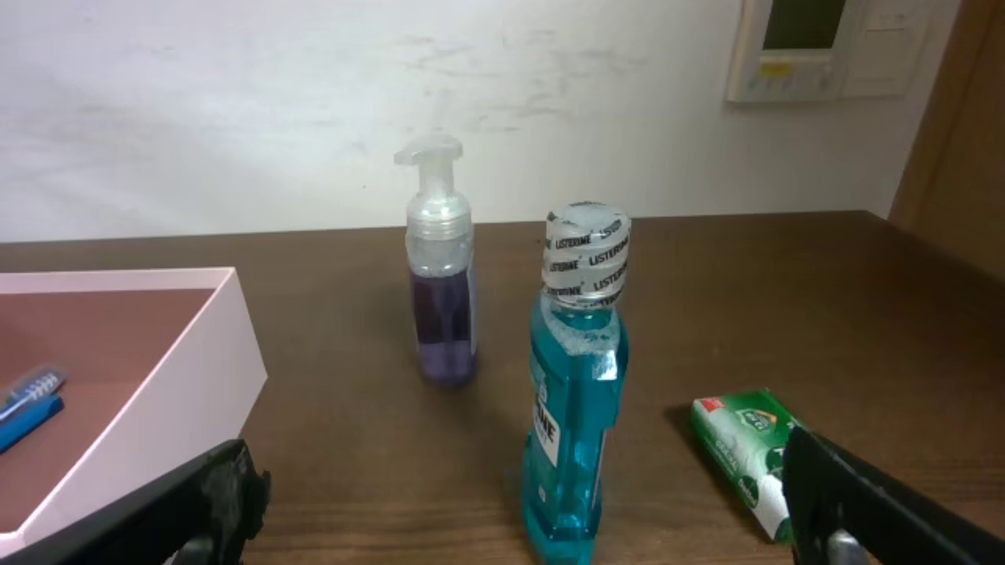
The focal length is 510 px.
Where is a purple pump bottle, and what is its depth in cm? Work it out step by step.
Pixel: (442, 234)
Edges: (411, 264), (472, 257)
Size in pixels = √((472 - 411)² + (264 - 257)²) = 61 px
True size ≈ 4.0 cm
Distance from the camera = focal length · true size / size in pixels = 510 · 4.0 / 61 = 33.4 cm
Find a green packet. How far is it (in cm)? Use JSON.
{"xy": [745, 422], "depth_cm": 29.3}
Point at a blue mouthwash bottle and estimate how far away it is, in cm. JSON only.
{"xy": [577, 330], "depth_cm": 19.0}
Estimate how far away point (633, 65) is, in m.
0.56
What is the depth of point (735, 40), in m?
0.56
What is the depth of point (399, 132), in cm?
57.3
